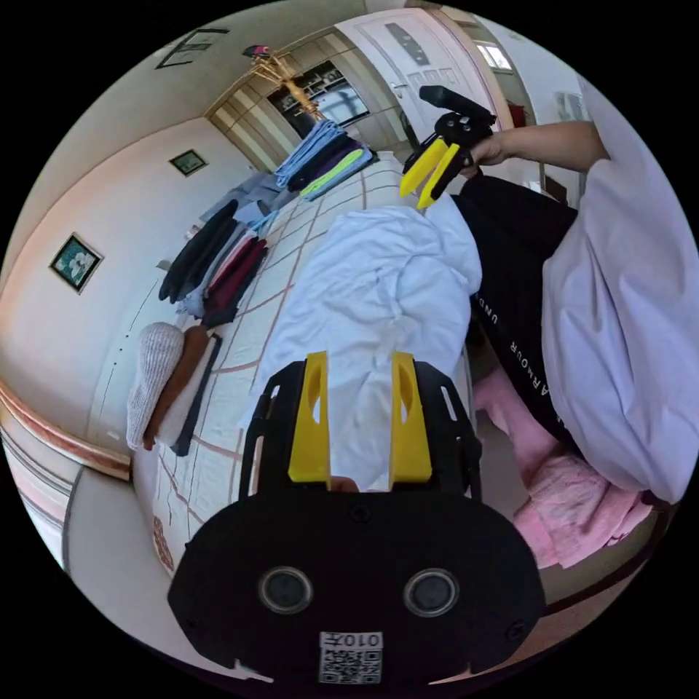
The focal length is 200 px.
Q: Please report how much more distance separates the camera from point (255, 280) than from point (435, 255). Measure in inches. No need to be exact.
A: Roughly 15 in.
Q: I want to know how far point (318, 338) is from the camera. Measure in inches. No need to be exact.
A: Close to 14 in.
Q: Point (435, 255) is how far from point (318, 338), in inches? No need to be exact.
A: It's about 10 in.
